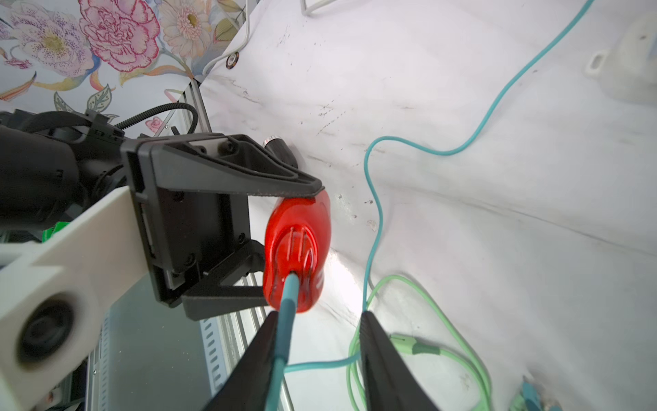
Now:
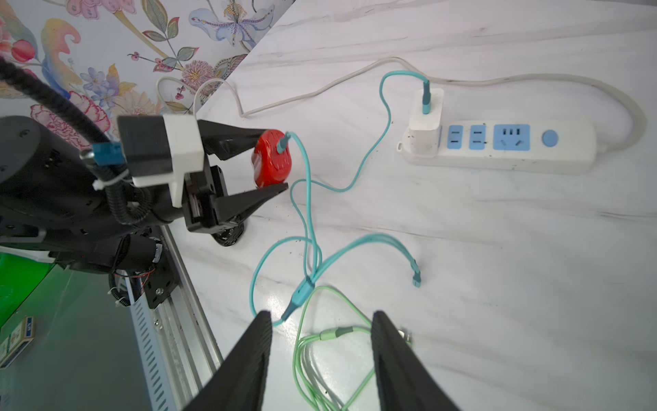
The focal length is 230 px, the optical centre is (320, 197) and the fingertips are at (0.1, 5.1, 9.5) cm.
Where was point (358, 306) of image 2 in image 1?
[452, 320]
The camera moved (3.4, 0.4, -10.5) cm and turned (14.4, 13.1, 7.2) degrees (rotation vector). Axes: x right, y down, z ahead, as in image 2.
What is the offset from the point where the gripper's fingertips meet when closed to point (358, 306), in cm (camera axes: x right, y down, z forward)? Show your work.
Match in image 1: (452, 320)
Lens distortion: small
With the camera's turn undone = (452, 320) rotated by (-14.4, -13.1, -7.2) degrees = (423, 370)
Disparity in x = 423 - 358 = 65 px
Pixels from centre = 423 - 320 = 103 px
Depth = (focal length * move right - pixels from centre * move ahead) / disparity = (230 * 3.4 - 103 * (-10.5)) / 65 = (782 - (-1081.5)) / 65 = 1863.5 / 65 = 28.7 cm
Right of the camera ~ 4.7 cm
Down from the camera ~ 12.7 cm
Offset = (right, down, depth) - fingertips = (4.7, 12.7, 28.7) - (0.1, 5.1, 9.5) = (4.6, 7.6, 19.2) cm
Would the fingertips close on that exact spot? no
